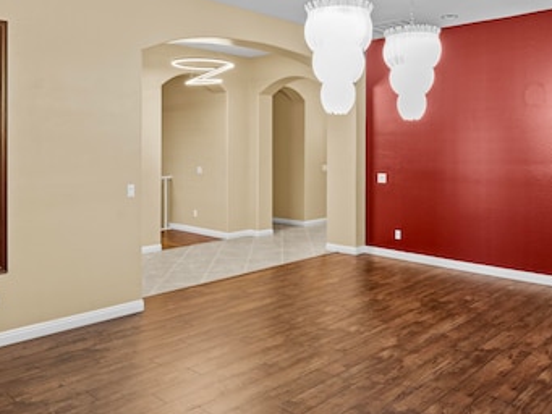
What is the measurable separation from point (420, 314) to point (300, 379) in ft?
5.72

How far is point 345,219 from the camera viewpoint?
7524mm

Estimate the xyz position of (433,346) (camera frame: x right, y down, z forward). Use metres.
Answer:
(1.19, 1.06, 3.97)

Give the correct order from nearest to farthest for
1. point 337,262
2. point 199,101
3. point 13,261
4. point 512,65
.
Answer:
point 13,261 < point 512,65 < point 337,262 < point 199,101

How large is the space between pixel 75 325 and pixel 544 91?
529 centimetres

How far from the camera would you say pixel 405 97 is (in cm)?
404

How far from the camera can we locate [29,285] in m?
4.31

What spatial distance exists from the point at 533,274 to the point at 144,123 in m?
5.60

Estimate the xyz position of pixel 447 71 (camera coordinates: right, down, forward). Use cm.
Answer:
(215, -169, 641)

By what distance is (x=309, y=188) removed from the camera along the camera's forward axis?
1046 cm

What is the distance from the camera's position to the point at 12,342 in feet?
13.9

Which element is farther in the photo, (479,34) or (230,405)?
(479,34)

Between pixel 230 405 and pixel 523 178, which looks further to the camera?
pixel 523 178

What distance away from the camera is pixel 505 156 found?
5999 mm

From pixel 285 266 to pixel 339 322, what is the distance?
7.64ft

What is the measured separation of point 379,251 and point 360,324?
3008 millimetres

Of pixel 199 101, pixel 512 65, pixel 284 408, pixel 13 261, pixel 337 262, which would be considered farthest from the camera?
pixel 199 101

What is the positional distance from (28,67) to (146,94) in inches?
140

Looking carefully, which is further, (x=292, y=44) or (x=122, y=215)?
(x=292, y=44)

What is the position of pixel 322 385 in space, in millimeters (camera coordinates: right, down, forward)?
(304, 1128, 3363)

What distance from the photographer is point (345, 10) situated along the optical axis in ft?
10.3

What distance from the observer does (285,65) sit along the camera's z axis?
322 inches

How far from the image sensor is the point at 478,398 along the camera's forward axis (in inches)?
124
